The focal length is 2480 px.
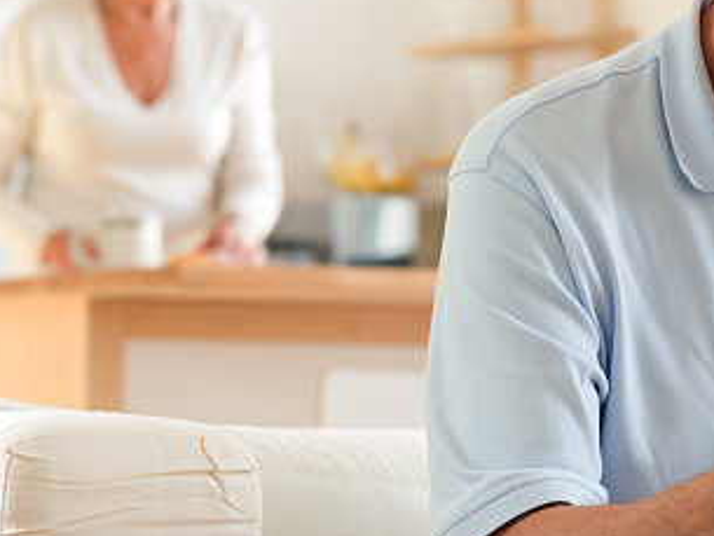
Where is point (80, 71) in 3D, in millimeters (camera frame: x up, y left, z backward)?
(332, 466, -4233)

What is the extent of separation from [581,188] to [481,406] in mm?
204

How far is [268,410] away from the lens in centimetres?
360

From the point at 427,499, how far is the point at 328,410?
154 centimetres

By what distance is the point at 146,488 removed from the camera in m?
1.54

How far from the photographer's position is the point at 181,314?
140 inches

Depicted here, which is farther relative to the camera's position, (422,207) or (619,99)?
(422,207)

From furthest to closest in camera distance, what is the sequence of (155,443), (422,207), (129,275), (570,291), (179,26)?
(422,207) > (179,26) > (129,275) > (570,291) > (155,443)

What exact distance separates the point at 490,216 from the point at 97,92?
96.5 inches

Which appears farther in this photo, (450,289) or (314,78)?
(314,78)

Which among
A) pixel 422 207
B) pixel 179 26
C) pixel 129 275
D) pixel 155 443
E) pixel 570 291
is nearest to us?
pixel 155 443

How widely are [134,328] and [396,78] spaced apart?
2564 millimetres

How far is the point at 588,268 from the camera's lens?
1.86 metres

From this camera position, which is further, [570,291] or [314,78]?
[314,78]

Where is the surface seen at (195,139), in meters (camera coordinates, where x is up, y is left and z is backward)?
(0.22, 0.28, -4.33)

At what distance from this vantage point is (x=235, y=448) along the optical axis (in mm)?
1609

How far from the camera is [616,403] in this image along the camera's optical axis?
1.85 m

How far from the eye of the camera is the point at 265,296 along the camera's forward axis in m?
3.54

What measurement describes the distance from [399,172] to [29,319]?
226cm

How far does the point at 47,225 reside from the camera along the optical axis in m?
4.21

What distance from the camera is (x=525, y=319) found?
181 centimetres

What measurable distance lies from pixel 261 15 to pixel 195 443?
14.5 ft

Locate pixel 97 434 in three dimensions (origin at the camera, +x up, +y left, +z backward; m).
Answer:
(-0.10, 0.16, -1.54)
